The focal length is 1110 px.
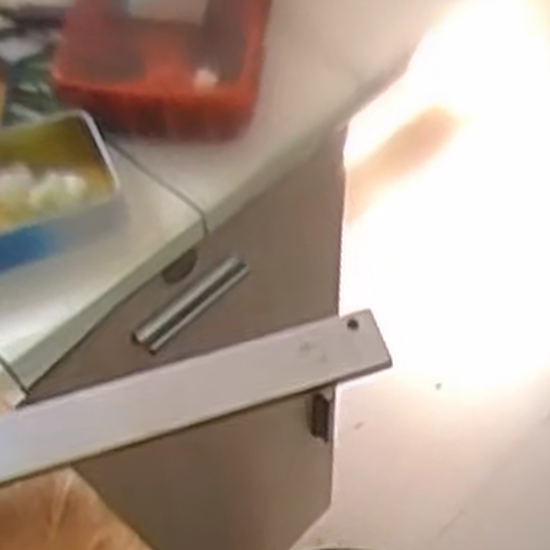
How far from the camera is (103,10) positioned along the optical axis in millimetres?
582

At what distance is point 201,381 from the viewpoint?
0.288 meters

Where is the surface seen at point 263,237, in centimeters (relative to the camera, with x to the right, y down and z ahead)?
(-0.7, -2.4, 75.8)

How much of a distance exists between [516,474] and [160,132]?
2.624ft

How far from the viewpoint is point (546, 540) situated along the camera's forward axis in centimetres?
119.8

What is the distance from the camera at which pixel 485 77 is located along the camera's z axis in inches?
52.98

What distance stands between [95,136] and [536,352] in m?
1.039

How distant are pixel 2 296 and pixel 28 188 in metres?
0.059

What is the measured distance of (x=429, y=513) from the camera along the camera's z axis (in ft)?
3.966

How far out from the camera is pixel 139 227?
533 millimetres

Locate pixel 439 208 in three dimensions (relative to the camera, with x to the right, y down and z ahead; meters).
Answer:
(0.214, -0.085, 1.448)

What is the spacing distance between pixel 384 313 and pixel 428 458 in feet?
1.004

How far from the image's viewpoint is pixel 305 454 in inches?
36.05

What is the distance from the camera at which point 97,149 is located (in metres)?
0.554

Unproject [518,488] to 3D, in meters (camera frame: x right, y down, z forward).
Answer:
(0.275, 0.240, 1.224)

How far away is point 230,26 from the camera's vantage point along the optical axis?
0.577m

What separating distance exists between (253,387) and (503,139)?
1.159 metres
